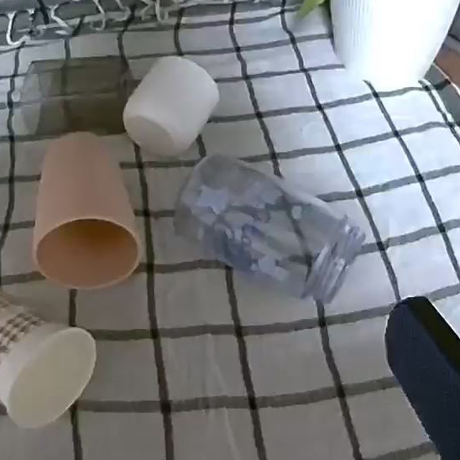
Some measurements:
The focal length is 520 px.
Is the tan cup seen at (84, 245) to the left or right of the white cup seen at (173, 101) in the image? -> left
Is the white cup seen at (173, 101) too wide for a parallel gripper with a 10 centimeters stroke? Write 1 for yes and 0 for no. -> 0
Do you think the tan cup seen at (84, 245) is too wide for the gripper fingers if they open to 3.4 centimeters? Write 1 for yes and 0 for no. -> 1
